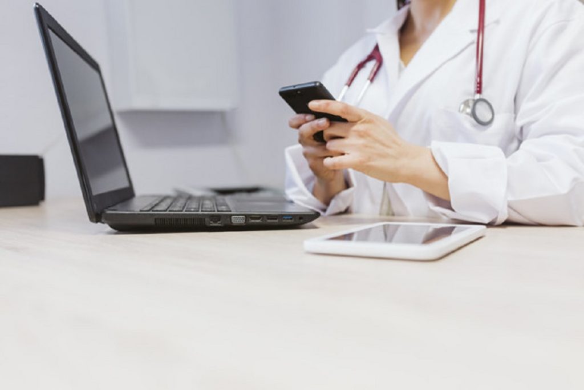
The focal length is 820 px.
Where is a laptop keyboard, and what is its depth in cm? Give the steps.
Location: (187, 204)
Edges: (140, 209), (227, 204)
Span in the image = √((227 − 140)² + (209 − 204)²) = 87 px
Real span ≈ 12.5 cm
Distance from the camera = focal length × real span / span in the image = 820 × 12.5 / 87 = 117.8 cm
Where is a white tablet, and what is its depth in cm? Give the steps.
Location: (397, 241)
Edges: (304, 245), (485, 233)
Span in the image = √((485 − 304)² + (245 − 233)²) = 181 px
Real span ≈ 19.3 cm
Distance from the camera = focal length × real span / span in the image = 820 × 19.3 / 181 = 87.4 cm
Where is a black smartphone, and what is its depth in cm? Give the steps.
Location: (305, 97)
Edges: (290, 85), (346, 121)
Span in the image = √((346 − 290)² + (121 − 85)²) = 67 px
Real span ≈ 8.6 cm
Distance from the camera = focal length × real span / span in the image = 820 × 8.6 / 67 = 105.3 cm
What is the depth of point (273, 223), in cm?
105.1
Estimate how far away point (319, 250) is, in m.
0.874
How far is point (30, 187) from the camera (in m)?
1.568
